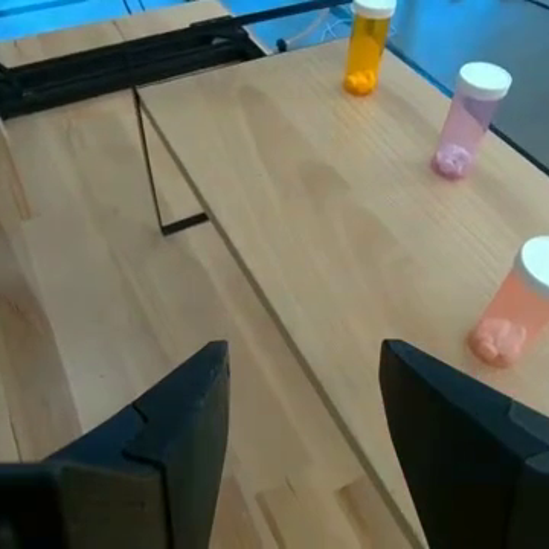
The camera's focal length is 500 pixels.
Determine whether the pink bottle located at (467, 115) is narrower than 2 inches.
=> Yes
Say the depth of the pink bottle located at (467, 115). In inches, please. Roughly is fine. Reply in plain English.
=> The depth is 10 inches.
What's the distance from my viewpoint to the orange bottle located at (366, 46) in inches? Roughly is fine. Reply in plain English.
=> The orange bottle located at (366, 46) sits about 13 inches away.
